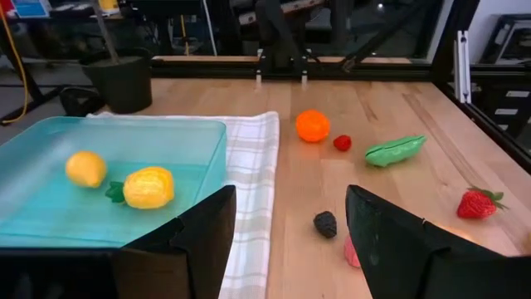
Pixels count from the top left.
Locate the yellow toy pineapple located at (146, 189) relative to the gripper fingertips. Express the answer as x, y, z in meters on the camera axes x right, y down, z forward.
(-0.140, 0.021, 0.176)
